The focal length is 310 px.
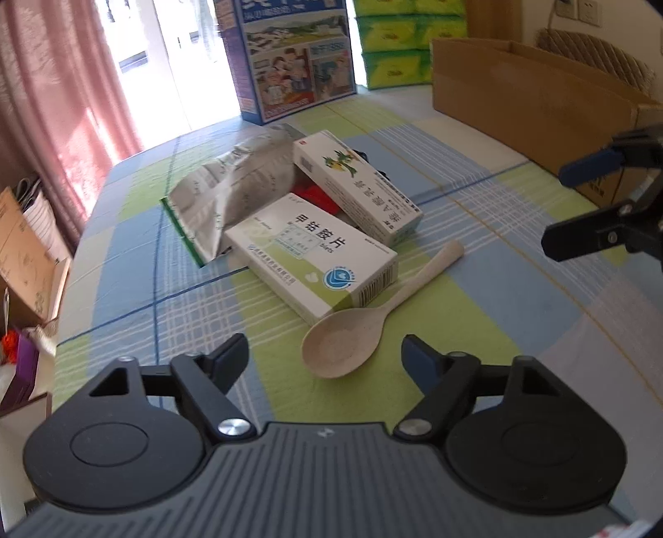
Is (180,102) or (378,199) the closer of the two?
(378,199)

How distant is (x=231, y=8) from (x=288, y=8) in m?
0.10

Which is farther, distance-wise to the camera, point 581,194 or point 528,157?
point 528,157

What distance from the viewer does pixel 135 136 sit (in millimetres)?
1102

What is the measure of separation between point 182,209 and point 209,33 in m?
1.70

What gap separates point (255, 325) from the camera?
0.21m

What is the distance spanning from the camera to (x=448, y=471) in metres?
0.04

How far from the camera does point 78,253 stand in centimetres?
30.6

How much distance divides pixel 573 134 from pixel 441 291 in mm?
252

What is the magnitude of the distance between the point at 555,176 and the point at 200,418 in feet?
1.34

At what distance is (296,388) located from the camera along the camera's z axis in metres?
0.17

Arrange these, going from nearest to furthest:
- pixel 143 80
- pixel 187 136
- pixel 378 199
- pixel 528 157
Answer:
1. pixel 378 199
2. pixel 528 157
3. pixel 187 136
4. pixel 143 80

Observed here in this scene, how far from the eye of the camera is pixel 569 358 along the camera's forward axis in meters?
0.14

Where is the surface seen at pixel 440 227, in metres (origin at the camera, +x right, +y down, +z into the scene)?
(0.100, -0.031, 0.253)

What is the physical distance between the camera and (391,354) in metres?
0.18

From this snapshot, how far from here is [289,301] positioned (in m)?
0.20

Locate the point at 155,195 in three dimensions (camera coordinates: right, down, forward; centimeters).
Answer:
(-23.0, -9.2, 36.8)

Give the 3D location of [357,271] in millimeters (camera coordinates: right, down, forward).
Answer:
(21, 5, 197)

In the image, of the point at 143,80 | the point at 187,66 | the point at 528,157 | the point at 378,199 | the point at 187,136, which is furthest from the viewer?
the point at 187,66

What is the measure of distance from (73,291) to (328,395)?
0.973 ft

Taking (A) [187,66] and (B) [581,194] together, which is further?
(A) [187,66]

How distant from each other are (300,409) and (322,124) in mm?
417

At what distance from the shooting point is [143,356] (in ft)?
0.64
